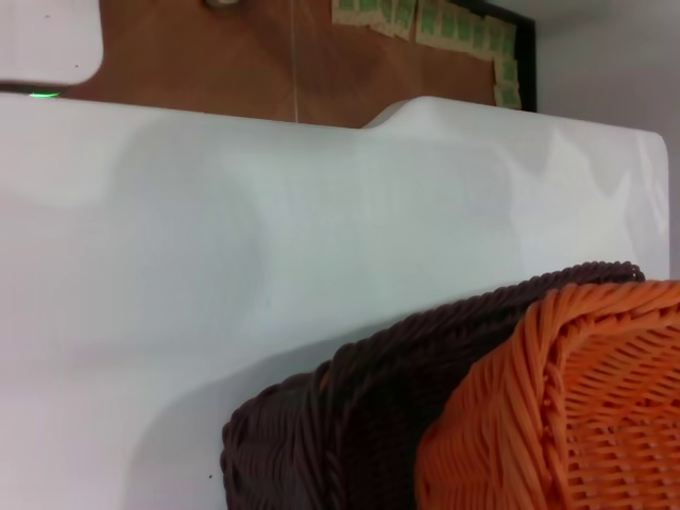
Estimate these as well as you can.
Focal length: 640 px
The distance between the lens and the point at column 451, row 79 is 155.6 centimetres.
The camera sees the point at column 74, row 222 at a depth of 25.2 centimetres.
Checking the point at column 655, row 72 against the point at column 79, row 193, the farther from the camera turns out to be the point at column 655, row 72.
The point at column 401, row 47 lies at roughly 143.2 centimetres from the camera.
The z-distance from the camera to the point at column 87, row 418 is 25.7 centimetres.
The actual distance between the point at column 352, row 379 and the point at column 79, row 193 is close to 12.9 centimetres.
